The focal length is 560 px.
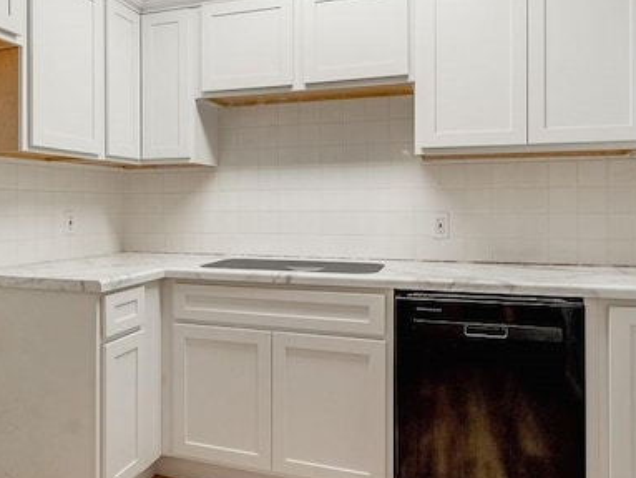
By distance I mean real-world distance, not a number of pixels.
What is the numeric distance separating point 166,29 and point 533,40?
1.65 metres

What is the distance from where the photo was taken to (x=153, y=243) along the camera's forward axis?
303 centimetres

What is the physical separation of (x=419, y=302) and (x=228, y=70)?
137cm

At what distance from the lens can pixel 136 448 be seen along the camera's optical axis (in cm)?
218

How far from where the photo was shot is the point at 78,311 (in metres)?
1.92

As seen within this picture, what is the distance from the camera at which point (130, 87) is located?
8.63ft

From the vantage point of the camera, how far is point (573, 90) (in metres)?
2.24

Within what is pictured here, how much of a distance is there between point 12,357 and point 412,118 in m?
1.99

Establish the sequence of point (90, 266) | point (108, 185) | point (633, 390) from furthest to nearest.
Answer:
point (108, 185) → point (90, 266) → point (633, 390)

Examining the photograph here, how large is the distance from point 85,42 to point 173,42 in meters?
0.48

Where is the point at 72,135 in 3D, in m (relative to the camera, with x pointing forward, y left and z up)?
(2.21, 1.02, 0.43)

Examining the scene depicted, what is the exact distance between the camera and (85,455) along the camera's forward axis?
1935 millimetres

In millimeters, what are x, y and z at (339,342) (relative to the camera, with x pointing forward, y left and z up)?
(2171, -73, -389)

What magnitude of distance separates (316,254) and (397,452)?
3.31 feet

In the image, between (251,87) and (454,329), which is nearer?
(454,329)

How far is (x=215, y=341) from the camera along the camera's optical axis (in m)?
2.29

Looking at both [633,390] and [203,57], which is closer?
[633,390]

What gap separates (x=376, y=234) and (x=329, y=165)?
1.35ft

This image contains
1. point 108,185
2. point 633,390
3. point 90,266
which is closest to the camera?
point 633,390

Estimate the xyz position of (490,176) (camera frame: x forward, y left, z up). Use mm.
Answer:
(2619, -767, 286)

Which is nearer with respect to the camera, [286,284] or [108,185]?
[286,284]

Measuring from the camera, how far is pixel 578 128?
88.1 inches

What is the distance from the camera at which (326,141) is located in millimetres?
2782
